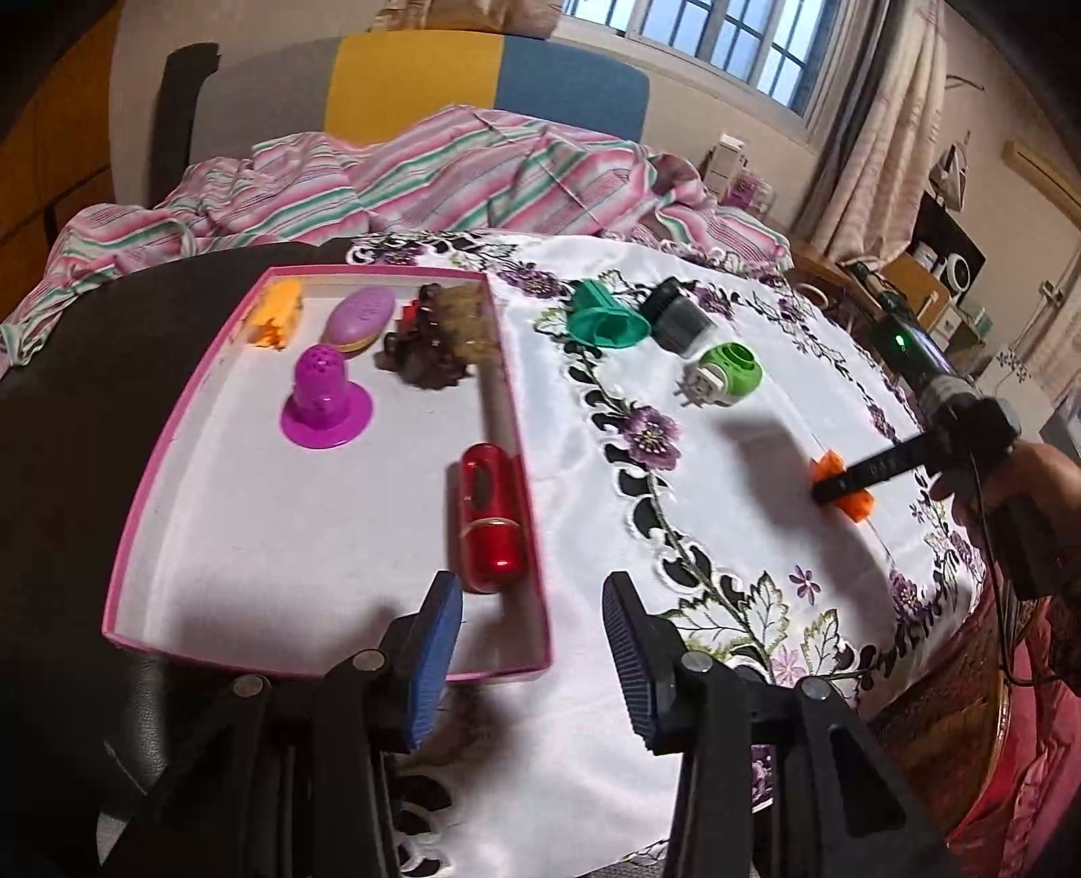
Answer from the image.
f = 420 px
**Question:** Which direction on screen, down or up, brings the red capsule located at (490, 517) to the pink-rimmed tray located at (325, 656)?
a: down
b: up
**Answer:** a

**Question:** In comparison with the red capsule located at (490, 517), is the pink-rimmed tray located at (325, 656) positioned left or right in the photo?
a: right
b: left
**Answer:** b

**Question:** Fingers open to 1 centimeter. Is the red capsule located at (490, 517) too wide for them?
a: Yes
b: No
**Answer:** a

